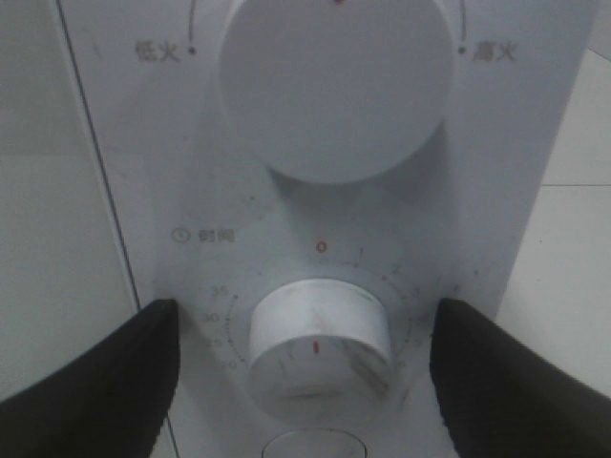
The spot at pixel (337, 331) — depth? The depth is 4.2 in.
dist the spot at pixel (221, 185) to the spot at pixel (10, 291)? Looks like 2.5 in.
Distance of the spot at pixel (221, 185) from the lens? It's 4.0 in away.
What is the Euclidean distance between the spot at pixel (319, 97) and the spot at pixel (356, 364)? ~2.6 in
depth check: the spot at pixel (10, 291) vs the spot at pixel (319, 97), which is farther That's the spot at pixel (10, 291).
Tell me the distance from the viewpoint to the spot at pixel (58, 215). About 4.2 in.
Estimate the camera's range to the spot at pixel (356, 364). Somewhere near 4.4 in.
